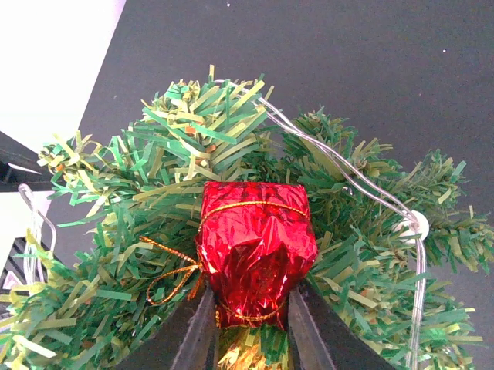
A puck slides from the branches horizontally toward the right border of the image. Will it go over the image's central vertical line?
yes
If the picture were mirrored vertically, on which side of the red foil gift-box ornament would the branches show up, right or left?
left
